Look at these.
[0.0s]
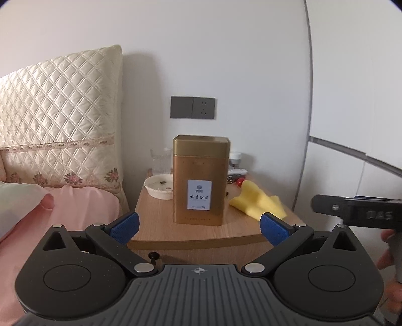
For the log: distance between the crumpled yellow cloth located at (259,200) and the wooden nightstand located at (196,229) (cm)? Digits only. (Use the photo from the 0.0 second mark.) 16.9
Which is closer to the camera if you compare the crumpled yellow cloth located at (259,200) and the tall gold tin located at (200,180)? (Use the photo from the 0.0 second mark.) tall gold tin
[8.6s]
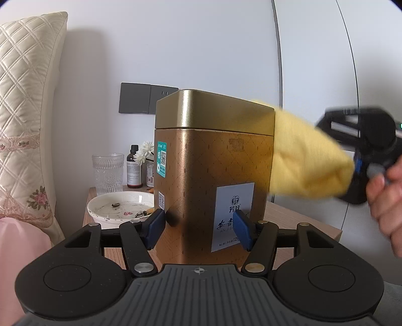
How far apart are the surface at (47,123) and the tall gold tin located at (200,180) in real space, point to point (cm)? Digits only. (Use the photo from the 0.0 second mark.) 56.7
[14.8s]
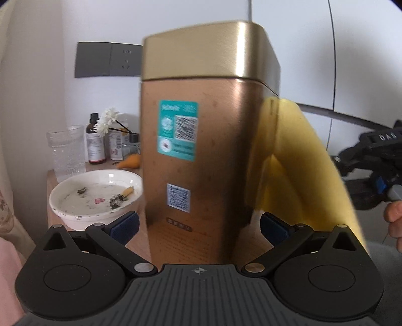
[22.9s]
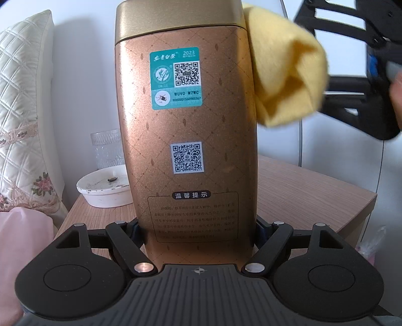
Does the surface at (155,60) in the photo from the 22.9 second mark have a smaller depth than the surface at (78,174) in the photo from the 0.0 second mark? Yes
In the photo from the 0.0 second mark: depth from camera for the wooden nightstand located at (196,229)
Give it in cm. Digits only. 36.6
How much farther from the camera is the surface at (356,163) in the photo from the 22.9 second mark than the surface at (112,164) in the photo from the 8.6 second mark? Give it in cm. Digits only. 9.3
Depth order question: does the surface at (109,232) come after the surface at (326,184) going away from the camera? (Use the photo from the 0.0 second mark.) No
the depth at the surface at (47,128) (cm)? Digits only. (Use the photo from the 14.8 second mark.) 28.8
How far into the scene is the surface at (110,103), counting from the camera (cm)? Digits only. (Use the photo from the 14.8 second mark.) 37.9
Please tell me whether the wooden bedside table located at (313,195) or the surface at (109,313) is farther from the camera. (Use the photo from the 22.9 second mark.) wooden bedside table located at (313,195)
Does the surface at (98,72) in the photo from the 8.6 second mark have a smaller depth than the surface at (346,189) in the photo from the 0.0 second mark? Yes
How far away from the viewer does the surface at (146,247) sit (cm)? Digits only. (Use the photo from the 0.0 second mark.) 31.9
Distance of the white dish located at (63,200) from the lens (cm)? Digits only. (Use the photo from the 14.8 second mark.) 19.8
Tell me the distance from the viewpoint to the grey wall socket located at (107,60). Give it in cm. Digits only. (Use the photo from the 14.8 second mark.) 33.3
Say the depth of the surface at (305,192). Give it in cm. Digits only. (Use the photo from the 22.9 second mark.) 23.3
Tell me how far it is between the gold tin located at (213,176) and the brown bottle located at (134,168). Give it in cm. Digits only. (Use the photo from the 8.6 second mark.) 37.3
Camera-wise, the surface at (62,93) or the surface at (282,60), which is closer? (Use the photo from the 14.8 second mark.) surface at (62,93)
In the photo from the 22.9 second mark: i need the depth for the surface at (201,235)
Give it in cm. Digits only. 10.0
